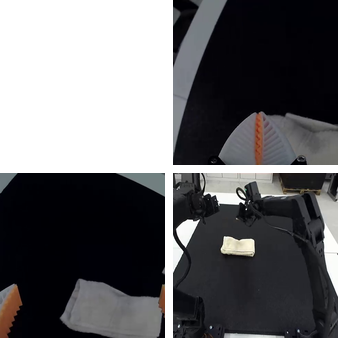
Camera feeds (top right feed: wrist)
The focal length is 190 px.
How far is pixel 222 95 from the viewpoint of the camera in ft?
1.31

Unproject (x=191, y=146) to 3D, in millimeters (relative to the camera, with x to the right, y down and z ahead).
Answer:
(-156, 154, 415)

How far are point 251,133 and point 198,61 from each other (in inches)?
17.99

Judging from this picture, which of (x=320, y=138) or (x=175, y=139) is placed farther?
(x=175, y=139)

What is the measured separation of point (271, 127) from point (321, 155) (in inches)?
5.84

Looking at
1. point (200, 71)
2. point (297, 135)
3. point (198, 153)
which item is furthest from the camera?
point (200, 71)

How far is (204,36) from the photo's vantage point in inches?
21.62

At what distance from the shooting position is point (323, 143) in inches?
8.66

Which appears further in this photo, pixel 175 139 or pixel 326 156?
pixel 175 139

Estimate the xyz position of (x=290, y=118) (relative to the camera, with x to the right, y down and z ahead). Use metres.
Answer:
(0.052, 0.054, 0.279)

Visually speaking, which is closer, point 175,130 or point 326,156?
point 326,156

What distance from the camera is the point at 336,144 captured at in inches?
8.16

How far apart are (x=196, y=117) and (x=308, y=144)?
0.958ft

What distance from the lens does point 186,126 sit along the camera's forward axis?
44.7cm

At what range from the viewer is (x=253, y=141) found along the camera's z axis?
97 mm

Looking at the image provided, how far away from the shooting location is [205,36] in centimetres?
54.2

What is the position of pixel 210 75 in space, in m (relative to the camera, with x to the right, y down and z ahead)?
(-0.109, -0.018, 0.450)

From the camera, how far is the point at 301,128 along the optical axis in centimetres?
25.3

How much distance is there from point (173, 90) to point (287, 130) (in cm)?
43.8

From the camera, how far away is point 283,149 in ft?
0.30

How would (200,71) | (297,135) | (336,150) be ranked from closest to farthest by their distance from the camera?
(336,150) < (297,135) < (200,71)

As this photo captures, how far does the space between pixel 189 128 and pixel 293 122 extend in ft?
0.93

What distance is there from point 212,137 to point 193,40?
0.35 m
